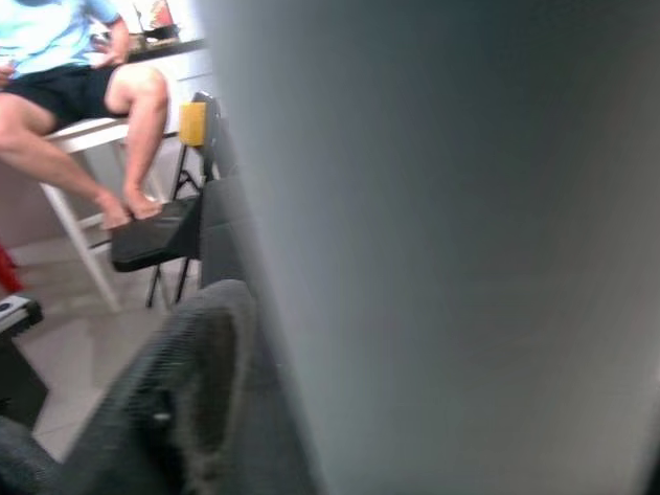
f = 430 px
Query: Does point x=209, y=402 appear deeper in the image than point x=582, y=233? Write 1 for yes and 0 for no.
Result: 1
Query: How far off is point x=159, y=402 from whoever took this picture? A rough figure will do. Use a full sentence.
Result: In camera coordinates, point x=159, y=402 has a depth of 6 centimeters.
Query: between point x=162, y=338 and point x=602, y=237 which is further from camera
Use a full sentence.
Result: Of point x=162, y=338 and point x=602, y=237, the more distant from the viewpoint is point x=162, y=338.
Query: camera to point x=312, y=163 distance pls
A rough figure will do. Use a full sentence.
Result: In camera coordinates, point x=312, y=163 has a depth of 4 centimeters.
